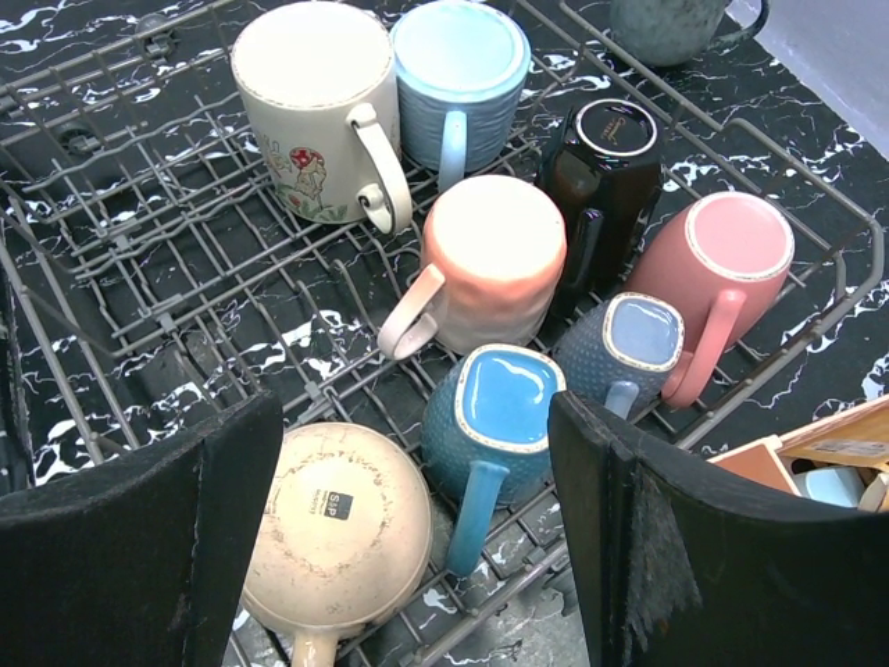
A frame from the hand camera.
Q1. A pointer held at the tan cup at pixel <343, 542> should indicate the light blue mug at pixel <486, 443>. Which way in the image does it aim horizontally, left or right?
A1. Right.

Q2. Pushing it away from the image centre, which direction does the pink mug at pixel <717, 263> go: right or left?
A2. Right.

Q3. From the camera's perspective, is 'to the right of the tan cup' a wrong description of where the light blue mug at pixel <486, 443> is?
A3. No.

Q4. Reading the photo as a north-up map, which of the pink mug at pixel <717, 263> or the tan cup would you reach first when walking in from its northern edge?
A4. The pink mug.

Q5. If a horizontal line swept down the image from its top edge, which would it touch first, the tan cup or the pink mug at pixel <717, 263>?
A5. The pink mug.

